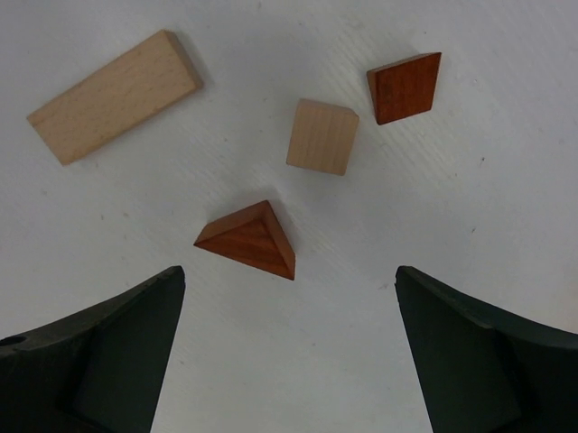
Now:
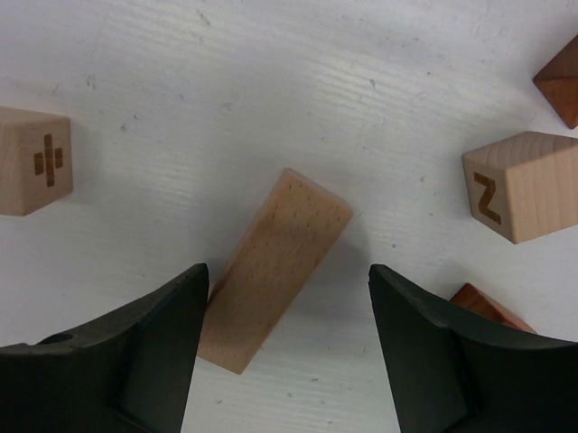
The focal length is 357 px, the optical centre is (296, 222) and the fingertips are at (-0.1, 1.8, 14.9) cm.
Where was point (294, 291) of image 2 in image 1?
[131, 123]
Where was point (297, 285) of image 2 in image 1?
[135, 119]
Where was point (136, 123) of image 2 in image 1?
out of view
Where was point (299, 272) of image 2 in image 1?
[141, 109]
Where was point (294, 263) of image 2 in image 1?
[139, 99]
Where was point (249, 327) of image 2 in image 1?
[86, 129]
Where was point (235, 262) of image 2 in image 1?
[96, 73]
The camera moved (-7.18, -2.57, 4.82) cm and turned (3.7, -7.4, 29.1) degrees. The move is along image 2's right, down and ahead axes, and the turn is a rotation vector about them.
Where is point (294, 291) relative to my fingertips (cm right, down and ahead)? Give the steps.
In image 1: (131, 123)
Lens distortion: small
Without the rotation = (131, 123) rotated by (-3.7, 7.4, -29.1) degrees = (164, 227)
Shift in x = 164 - 294 = -130 px
Pixels from centre = 164 - 296 = -132 px
Depth = (focal length × move right - pixels from centre × move ahead) / shift = (357 × (-7.18) - (-132) × 4.82) / (-130) = (-2563.26 - (-636.24)) / (-130) = -1927.02 / (-130) = 14.8 cm
Right of the camera = (x - centre x) × depth / focal length = (294 - 296) × 14.8 / 357 = -0.1 cm
Down from the camera = (y - centre y) × depth / focal length = (291 - 222) × 14.8 / 357 = 2.9 cm
Offset = (right, down, depth) - fingertips = (-0.1, 2.9, 14.8) - (-0.1, 1.8, 14.9) = (0.0, 1.1, -0.1) cm
Between the fingers? yes
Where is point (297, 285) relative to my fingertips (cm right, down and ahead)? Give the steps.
In image 1: (135, 119)
Lens distortion: small
Without the rotation = (135, 119) rotated by (-3.7, 7.4, -29.1) degrees = (165, 221)
Shift in x = 165 - 297 = -132 px
Pixels from centre = 165 - 296 = -131 px
Depth = (focal length × move right - pixels from centre × move ahead) / shift = (357 × (-7.18) - (-131) × 4.82) / (-132) = (-2563.26 - (-631.42)) / (-132) = -1931.84 / (-132) = 14.6 cm
Right of the camera = (x - centre x) × depth / focal length = (297 - 296) × 14.6 / 357 = 0.0 cm
Down from the camera = (y - centre y) × depth / focal length = (285 - 222) × 14.6 / 357 = 2.6 cm
Offset = (right, down, depth) - fingertips = (0.0, 2.6, 14.6) - (-0.1, 1.8, 14.9) = (0.1, 0.8, -0.3) cm
Between the fingers? yes
